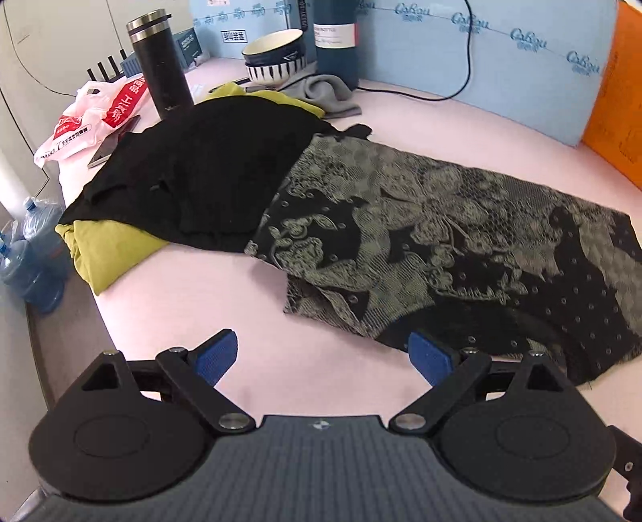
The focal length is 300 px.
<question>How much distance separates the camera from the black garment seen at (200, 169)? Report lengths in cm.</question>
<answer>28.5 centimetres</answer>
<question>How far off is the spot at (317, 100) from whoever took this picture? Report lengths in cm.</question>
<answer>36.2 centimetres</answer>
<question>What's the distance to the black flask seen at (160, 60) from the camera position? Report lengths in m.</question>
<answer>0.336 metres</answer>
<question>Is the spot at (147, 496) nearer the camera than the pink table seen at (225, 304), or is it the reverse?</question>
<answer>the spot at (147, 496)</answer>
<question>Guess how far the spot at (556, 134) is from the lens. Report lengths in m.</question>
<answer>0.327 metres</answer>
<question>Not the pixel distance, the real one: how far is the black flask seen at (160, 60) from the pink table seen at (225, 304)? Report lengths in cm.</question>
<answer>41.2 centimetres</answer>
